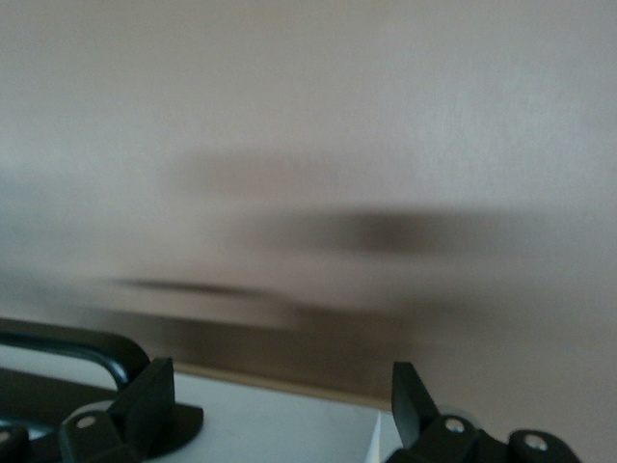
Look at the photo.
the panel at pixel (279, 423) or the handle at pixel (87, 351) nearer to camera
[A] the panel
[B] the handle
B
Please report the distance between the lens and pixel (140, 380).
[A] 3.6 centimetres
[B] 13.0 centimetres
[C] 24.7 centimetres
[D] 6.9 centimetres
B
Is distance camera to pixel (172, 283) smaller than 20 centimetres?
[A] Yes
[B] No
B
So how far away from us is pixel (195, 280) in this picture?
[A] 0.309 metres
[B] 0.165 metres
A
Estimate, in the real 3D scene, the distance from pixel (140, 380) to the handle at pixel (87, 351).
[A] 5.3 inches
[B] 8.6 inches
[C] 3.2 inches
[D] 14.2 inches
C
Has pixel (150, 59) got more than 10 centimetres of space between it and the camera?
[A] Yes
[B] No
A
